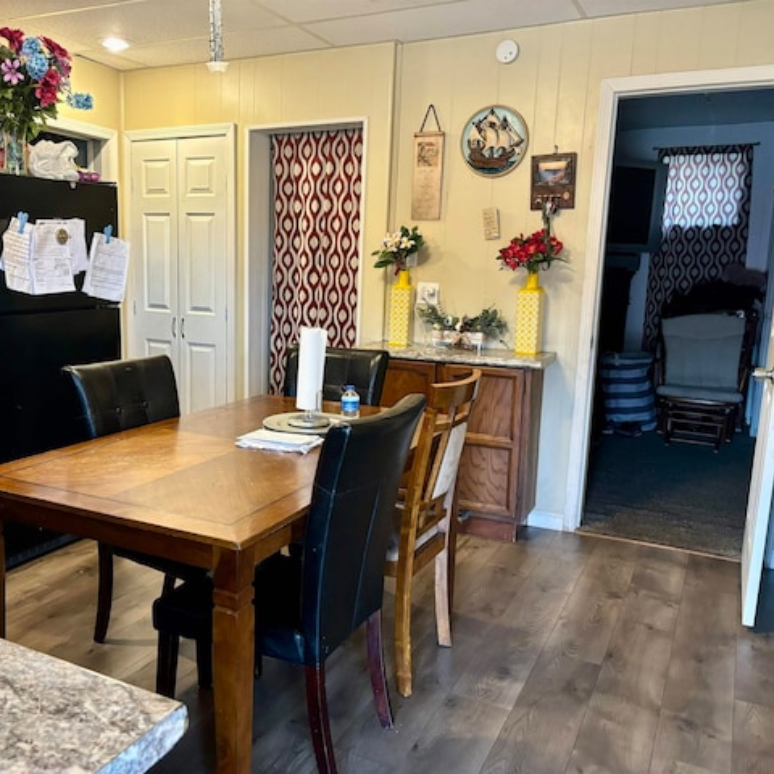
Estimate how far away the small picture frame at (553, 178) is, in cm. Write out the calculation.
Opposite edges: (559, 152), (559, 209)
Physical size ≈ 27.1 cm
Size in the image = 209 − 152 = 57 px
Focal length ≈ 790 px
Depth = focal length × physical size / size in the image = 790 × 27.1 / 57 = 375.6 cm
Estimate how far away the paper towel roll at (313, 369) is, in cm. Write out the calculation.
Opposite edges: (314, 327), (310, 413)
Physical size ≈ 26.2 cm
Size in the image = √((314 − 310)² + (413 − 327)²) = 86 px
Depth = focal length × physical size / size in the image = 790 × 26.2 / 86 = 240.7 cm
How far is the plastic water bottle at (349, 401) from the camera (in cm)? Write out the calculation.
Opposite edges: (350, 384), (349, 417)
Physical size ≈ 10.9 cm
Size in the image = √((350 − 349)² + (417 − 384)²) = 33 px
Depth = focal length × physical size / size in the image = 790 × 10.9 / 33 = 260.9 cm
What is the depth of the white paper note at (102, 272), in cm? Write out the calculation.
Opposite edges: (114, 236), (101, 300)
Physical size ≈ 29.6 cm
Size in the image = √((114 − 101)² + (300 − 236)²) = 65 px
Depth = focal length × physical size / size in the image = 790 × 29.6 / 65 = 359.8 cm
